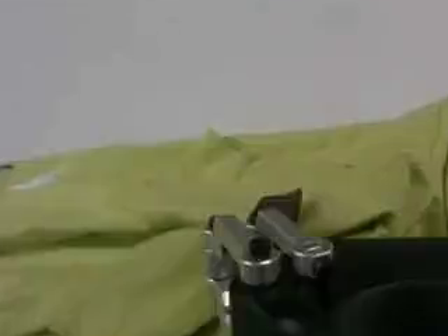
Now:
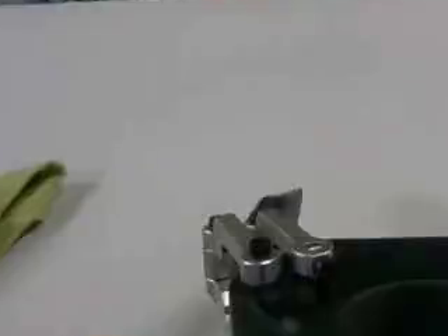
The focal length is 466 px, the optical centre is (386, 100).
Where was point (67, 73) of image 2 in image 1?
[75, 43]
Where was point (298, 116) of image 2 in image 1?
[305, 76]
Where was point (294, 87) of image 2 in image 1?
[299, 49]
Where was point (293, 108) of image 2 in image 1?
[299, 69]
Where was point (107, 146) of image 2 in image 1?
[121, 108]
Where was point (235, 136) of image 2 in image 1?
[245, 96]
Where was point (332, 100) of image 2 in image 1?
[337, 60]
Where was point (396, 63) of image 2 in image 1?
[398, 25]
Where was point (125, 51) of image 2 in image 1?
[130, 20]
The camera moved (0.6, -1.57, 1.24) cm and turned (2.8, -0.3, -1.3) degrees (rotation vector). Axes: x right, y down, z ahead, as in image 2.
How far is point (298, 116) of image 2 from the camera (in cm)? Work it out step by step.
Match in image 1: (305, 76)
Lens distortion: small
Without the rotation = (305, 76) rotated by (-2.8, 0.3, 1.3) degrees = (308, 97)
Disparity in y = 97 - 116 = -19 px
Pixels from centre = 97 - 100 = -3 px
Depth = (focal length * move down - pixels from centre * move ahead) / disparity = (466 * (-1.57) - (-3) * 1.24) / (-19) = (-731.62 - (-3.72)) / (-19) = -727.9 / (-19) = 38.3 cm
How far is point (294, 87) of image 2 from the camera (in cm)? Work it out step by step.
Match in image 1: (299, 49)
Lens distortion: small
Without the rotation = (299, 49) rotated by (-2.8, 0.3, 1.3) degrees = (303, 70)
Disparity in y = 70 - 87 = -17 px
Pixels from centre = 70 - 100 = -30 px
Depth = (focal length * move down - pixels from centre * move ahead) / disparity = (466 * (-1.57) - (-30) * 1.24) / (-17) = (-731.62 - (-37.2)) / (-17) = -694.42 / (-17) = 40.8 cm
